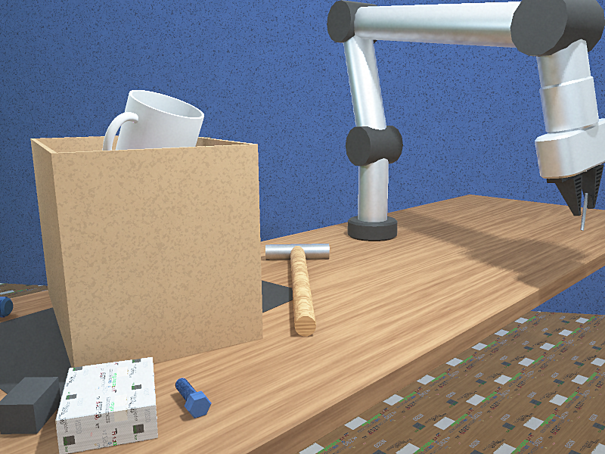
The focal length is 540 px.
Query: distance camera point (x=161, y=141)
A. 117.1 centimetres
B. 63.0 centimetres
C. 404.5 centimetres
D. 217.6 centimetres
Result: B
Query: Estimate the camera's range to the box near (x=107, y=405).
A. 42.3 centimetres
B. 21.0 centimetres
C. 10.4 centimetres
Result: A
Query: At what distance from the camera does the hammer near (x=300, y=279) appear?
A. 204.2 centimetres
B. 123.6 centimetres
C. 74.8 centimetres
D. 337.4 centimetres
Result: C
Query: the depth at the bolt near (x=193, y=399)?
A. 90.9 centimetres
B. 45.5 centimetres
Result: B
Query: Can you tell if the block near (x=29, y=405) is more than 22 centimetres away from the camera?
A. No
B. Yes
Result: B
Query: how far is the block near (x=29, y=405) from the box near (x=107, y=405) in real life
A. 6.7 centimetres
B. 51.6 centimetres
C. 13.2 centimetres
D. 26.1 centimetres
Result: A
Query: Need depth of point (x=197, y=393) from the camera.
A. 70.8 centimetres
B. 46.3 centimetres
Result: B
